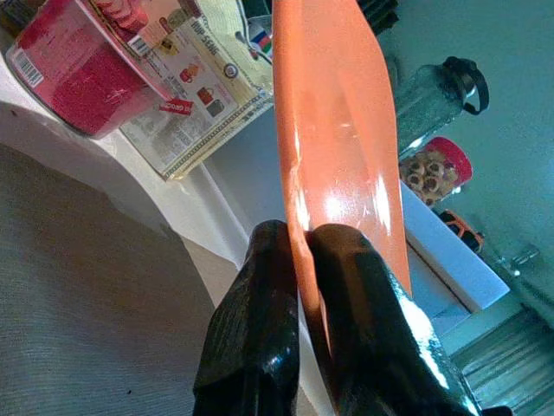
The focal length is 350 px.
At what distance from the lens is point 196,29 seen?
40.3 cm

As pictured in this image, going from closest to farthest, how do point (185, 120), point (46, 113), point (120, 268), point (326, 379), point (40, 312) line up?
point (326, 379) → point (40, 312) → point (120, 268) → point (46, 113) → point (185, 120)

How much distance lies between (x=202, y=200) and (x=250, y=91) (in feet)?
0.628

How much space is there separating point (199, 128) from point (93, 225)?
0.229 meters

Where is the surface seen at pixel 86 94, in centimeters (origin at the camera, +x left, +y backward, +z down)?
(16.7, -30.3, -9.7)

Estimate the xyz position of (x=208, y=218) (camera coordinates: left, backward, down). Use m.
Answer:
(0.105, -0.514, 0.016)

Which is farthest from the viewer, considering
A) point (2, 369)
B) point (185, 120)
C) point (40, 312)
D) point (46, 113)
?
point (185, 120)

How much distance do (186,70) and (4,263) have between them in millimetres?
323

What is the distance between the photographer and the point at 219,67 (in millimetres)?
414

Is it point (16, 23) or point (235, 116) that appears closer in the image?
point (16, 23)

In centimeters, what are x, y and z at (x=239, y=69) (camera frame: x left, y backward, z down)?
(4.8, -41.7, -16.3)

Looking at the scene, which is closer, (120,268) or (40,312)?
(40,312)

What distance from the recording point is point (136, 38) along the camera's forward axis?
12.89 inches

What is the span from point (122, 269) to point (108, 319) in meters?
0.050

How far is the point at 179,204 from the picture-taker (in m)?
0.448

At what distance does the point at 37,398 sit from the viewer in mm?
127

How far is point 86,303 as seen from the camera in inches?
7.08

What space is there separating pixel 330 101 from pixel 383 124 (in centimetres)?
7.7

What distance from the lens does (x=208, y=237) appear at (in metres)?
0.455

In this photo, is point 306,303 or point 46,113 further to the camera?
point 46,113

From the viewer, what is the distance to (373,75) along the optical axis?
200mm

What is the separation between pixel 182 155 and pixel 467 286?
367 mm

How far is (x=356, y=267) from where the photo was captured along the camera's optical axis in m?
0.071
